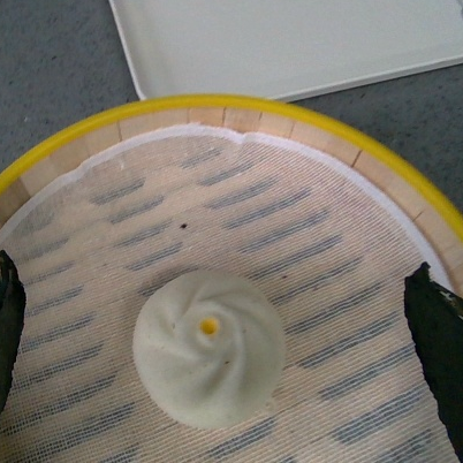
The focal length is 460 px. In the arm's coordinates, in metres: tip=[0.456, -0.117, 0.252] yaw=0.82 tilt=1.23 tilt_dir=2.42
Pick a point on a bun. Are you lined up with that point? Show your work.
Bun: pixel (209, 346)
Where the gripper would land if lowered straight down: (208, 389)
Error right in the picture ≈ 0.000 m
Error up in the picture ≈ 0.013 m
Picture right, in the arm's axes = (cos(yaw), sin(yaw)) = (cos(0.82), sin(0.82)) = (0.682, 0.731)
Picture up, in the arm's axes = (-sin(yaw), cos(yaw)) = (-0.731, 0.682)
Move = error right × picture right + error up × picture up = 0.000 × (0.682, 0.731) + 0.013 × (-0.731, 0.682) = (-0.010, 0.009) m
Goal = tip + move = (0.456, -0.117) + (-0.010, 0.009) = (0.446, -0.108) m
Length of the move = √((-0.010)² + 0.009²) = 0.013 m
Lined up (within 0.02 m)? 0.013 < 0.02, so yes
